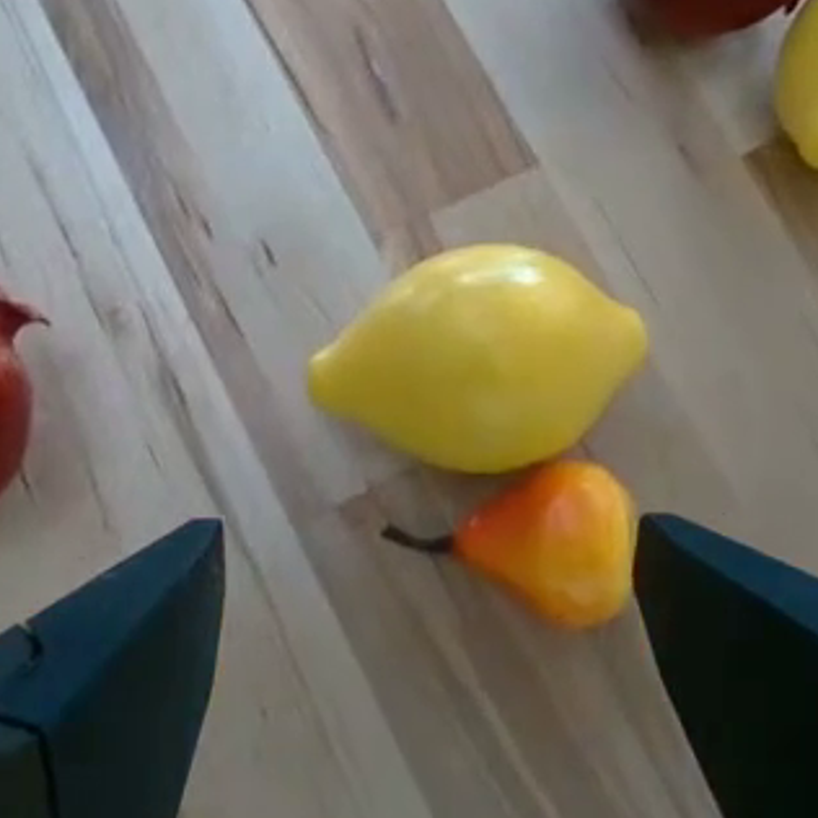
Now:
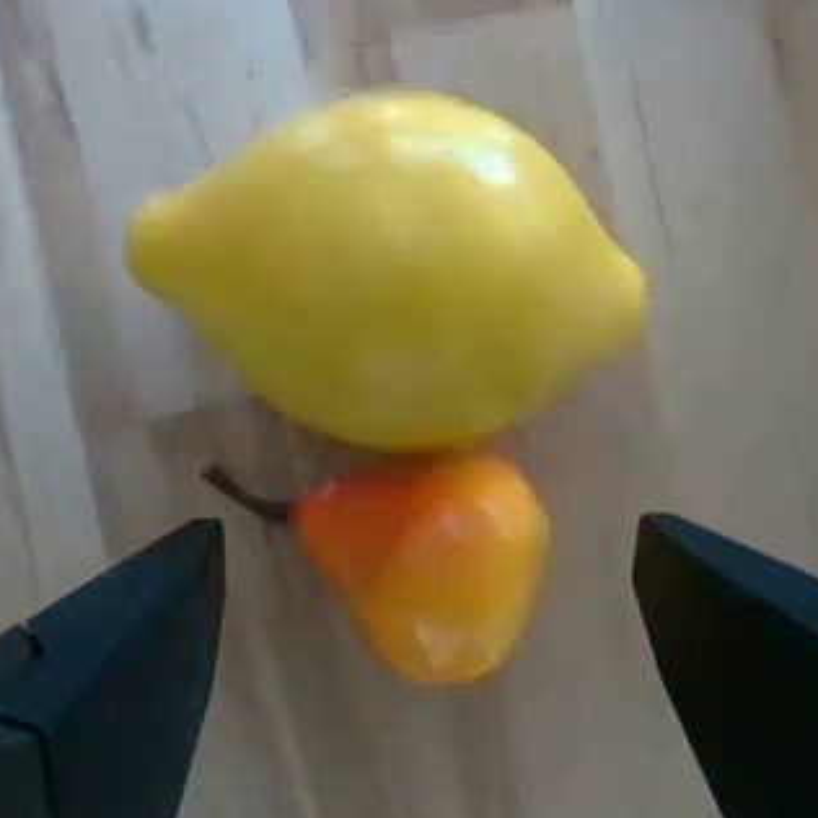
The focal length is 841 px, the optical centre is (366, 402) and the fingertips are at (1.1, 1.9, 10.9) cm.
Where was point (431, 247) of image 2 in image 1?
[503, 336]
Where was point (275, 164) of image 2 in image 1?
[388, 312]
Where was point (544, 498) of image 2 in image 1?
[617, 474]
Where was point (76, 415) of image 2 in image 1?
[288, 516]
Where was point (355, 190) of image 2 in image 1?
[445, 314]
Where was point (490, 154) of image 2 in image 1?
[523, 267]
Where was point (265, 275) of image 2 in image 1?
[405, 378]
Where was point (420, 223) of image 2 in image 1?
[492, 324]
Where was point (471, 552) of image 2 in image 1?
[583, 520]
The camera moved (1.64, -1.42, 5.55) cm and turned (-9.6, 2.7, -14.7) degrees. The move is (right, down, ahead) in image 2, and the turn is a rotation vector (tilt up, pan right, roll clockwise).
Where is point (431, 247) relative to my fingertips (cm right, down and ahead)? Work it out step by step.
Same point in image 1: (503, 336)
Lens distortion: small
Corrected for the turn = (503, 336) rotated by (9.6, -2.7, 14.7) degrees = (496, 227)
Disparity in x = 496 − 431 = 65 px
Pixels from centre = 496 − 366 = 130 px
Depth = (focal length × move right − pixels from centre × move ahead) ÷ disparity = (841 × 1.64 − 130 × 5.55) ÷ 65 = (1379.24 − 721.5) ÷ 65 = 657.74 ÷ 65 = 10.1 cm
Right of the camera = (x − centre x) × depth ÷ focal length = (431 − 366) × 10.1 ÷ 841 = 0.8 cm
Down from the camera = (y − centre y) × depth ÷ focal length = (247 − 402) × 10.1 ÷ 841 = -1.9 cm
Offset = (right, down, depth) − fingertips = (0.8, -1.9, 10.1) − (1.1, 1.9, 10.9) = (-0.3, -3.8, -0.8) cm
Would closing now pinch that exact spot? no
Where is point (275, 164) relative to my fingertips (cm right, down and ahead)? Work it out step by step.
Same point in image 1: (388, 312)
Lens distortion: small
Corrected for the turn = (388, 312) rotated by (9.6, -2.7, 14.7) degrees = (390, 171)
Disparity in x = 390 − 275 = 115 px
Pixels from centre = 390 − 366 = 24 px
Depth = (focal length × move right − pixels from centre × move ahead) ÷ disparity = (841 × 1.64 − 24 × 5.55) ÷ 115 = (1379.24 − 133.2) ÷ 115 = 1246.04 ÷ 115 = 10.8 cm
Right of the camera = (x − centre x) × depth ÷ focal length = (275 − 366) × 10.8 ÷ 841 = -1.2 cm
Down from the camera = (y − centre y) × depth ÷ focal length = (164 − 402) × 10.8 ÷ 841 = -3.1 cm
Offset = (right, down, depth) − fingertips = (-1.2, -3.1, 10.8) − (1.1, 1.9, 10.9) = (-2.3, -5.0, -0.1) cm
Would closing now pinch that exact spot? no
